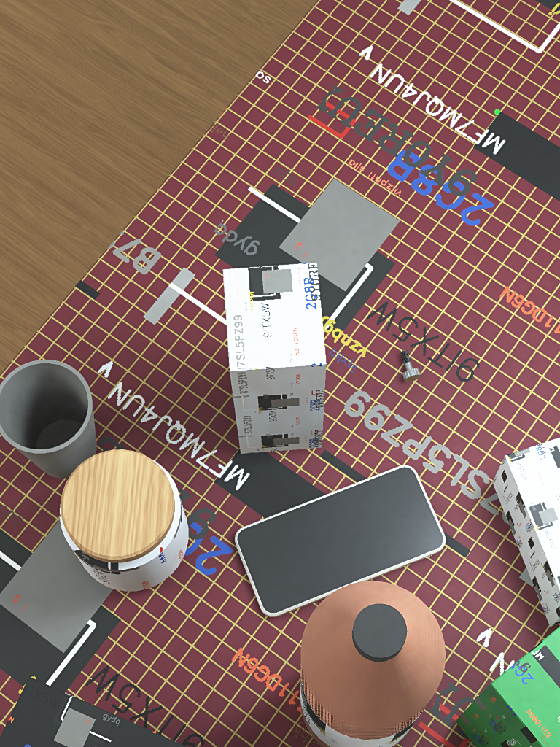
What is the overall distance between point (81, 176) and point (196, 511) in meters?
1.272

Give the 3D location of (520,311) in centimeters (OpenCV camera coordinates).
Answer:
(20.2, -5.2, 118.2)

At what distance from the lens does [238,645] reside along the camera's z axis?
1089 mm

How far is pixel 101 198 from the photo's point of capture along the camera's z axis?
2.280 metres

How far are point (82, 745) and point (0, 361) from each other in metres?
1.381

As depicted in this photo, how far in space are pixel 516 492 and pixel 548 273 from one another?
224 mm

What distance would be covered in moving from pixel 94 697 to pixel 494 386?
1.327 feet

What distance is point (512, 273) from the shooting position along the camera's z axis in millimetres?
1193

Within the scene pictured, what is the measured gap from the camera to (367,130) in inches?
48.91

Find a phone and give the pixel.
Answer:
[339, 540]

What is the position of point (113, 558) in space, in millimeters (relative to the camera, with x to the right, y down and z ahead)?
(-119, 132, 1008)

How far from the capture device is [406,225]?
1210 millimetres

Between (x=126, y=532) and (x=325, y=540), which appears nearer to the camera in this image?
(x=126, y=532)

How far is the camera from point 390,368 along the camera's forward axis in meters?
1.166

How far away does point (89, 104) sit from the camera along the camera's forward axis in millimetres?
2340

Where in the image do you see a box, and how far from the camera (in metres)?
(276, 356), 0.961 metres

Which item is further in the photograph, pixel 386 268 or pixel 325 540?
pixel 386 268

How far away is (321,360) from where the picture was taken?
96.0 cm

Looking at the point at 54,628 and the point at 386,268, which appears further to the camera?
the point at 386,268
